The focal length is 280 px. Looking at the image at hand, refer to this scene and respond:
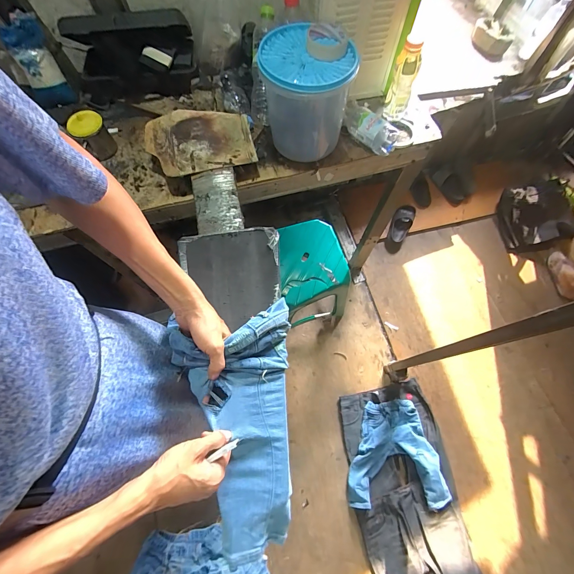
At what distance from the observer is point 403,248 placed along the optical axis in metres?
1.547

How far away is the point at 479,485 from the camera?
122.4 cm

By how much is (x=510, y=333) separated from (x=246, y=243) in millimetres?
565

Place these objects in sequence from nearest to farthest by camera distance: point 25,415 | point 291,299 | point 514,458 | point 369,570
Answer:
point 25,415 → point 291,299 → point 369,570 → point 514,458

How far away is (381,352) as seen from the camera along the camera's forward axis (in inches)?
55.28

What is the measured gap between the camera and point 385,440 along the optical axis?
1225mm

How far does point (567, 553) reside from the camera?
115.0 centimetres

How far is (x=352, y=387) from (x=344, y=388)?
0.039 m

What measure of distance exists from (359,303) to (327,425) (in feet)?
1.966

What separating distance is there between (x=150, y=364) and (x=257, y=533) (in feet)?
0.966

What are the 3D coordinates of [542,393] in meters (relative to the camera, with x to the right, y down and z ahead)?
(1.232, 0.513, 1.373)

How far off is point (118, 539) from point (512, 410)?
178.3cm

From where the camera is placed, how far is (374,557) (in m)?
1.136

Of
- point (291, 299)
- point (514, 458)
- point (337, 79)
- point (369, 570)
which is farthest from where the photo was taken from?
point (514, 458)

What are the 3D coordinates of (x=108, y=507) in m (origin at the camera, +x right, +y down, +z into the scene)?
(-0.202, 0.248, 0.320)

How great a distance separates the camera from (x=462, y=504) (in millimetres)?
1208

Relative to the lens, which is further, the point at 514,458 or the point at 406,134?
the point at 514,458

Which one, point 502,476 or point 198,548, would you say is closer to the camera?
point 198,548

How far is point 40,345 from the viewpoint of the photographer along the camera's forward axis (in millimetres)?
241

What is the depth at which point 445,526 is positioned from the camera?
1.150 m

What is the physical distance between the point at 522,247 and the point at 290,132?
1.569 metres

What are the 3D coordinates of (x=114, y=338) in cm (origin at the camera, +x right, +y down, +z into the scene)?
(-22.9, 6.9, 37.8)

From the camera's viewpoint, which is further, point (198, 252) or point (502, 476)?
point (502, 476)
